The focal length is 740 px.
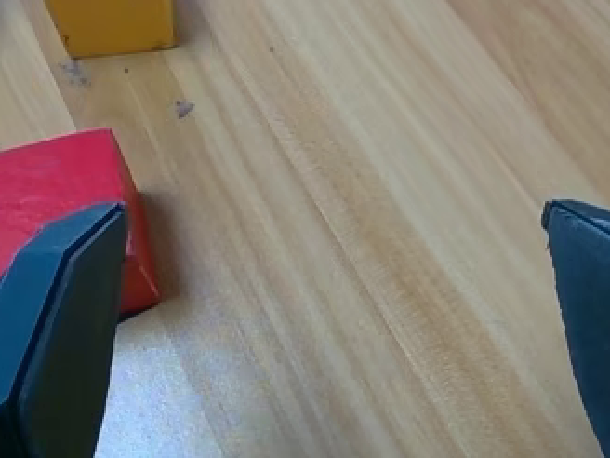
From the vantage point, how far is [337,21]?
266 millimetres

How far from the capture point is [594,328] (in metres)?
0.11

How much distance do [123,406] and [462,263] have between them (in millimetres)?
109

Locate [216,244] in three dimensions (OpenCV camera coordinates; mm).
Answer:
(-28, 5, 228)

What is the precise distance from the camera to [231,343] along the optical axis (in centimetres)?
21.5

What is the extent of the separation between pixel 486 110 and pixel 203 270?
11.0 centimetres

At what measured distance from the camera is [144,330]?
8.49 inches

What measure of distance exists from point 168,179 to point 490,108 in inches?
4.38

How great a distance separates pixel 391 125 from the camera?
247 millimetres

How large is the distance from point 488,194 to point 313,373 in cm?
8.1

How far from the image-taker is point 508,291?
224 millimetres

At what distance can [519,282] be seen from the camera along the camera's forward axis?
22.5cm

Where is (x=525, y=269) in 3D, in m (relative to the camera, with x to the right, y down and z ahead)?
(0.066, 0.012, 0.226)

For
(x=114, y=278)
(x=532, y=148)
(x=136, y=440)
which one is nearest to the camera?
(x=114, y=278)

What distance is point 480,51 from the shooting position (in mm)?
261

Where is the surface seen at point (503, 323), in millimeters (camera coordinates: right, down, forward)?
(58, 27, 219)

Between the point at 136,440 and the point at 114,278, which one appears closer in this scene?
the point at 114,278

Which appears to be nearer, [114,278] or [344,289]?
[114,278]

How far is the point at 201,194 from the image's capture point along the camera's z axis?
0.773ft

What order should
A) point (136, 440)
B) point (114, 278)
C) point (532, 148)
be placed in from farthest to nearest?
1. point (532, 148)
2. point (136, 440)
3. point (114, 278)

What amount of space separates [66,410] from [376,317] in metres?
0.14

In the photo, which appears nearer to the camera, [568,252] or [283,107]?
[568,252]

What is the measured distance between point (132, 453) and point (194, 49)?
14.0cm
